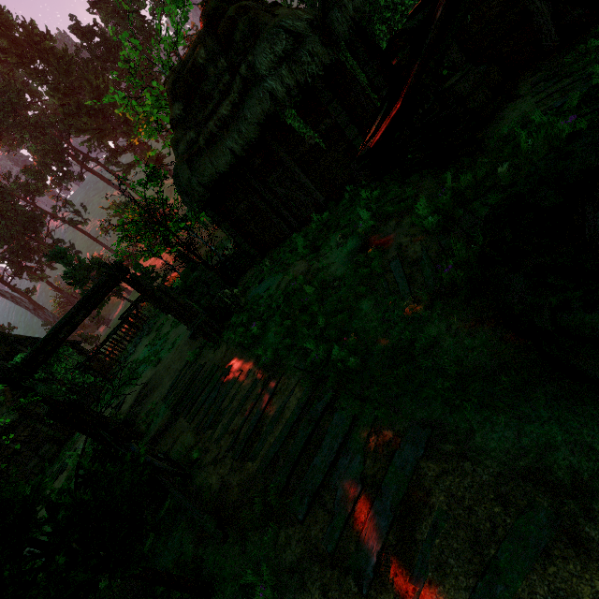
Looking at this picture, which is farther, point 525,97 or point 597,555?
point 525,97

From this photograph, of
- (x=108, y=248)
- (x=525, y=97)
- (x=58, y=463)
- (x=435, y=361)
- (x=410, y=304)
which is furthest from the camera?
(x=108, y=248)

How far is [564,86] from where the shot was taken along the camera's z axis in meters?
4.75

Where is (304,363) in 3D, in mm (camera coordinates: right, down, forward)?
(86, 1076, 5027)

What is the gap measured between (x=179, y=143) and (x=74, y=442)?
16.1 m

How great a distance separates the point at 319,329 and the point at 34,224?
165 feet

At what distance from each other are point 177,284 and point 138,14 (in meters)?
38.9

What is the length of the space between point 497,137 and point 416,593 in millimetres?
6411

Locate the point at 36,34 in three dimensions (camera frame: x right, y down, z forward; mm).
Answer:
(-32493, -32724, 36938)

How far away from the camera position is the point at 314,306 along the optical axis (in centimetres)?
566

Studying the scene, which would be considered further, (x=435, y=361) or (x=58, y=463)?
(x=58, y=463)

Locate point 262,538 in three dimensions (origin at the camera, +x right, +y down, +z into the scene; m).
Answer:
(-0.41, 2.67, 3.34)

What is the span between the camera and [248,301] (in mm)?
8742

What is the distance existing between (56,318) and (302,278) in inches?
1910

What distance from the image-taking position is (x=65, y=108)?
40.4m

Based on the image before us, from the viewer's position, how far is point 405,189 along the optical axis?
6445 mm

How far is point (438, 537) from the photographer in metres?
2.28

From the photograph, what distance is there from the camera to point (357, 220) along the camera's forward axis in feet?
23.3

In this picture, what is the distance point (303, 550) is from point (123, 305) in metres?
52.2

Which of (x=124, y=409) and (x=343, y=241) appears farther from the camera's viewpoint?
(x=124, y=409)

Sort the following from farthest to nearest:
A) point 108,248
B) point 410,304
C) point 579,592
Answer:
point 108,248 → point 410,304 → point 579,592

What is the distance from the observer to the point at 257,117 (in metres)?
8.22

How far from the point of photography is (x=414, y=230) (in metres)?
5.15
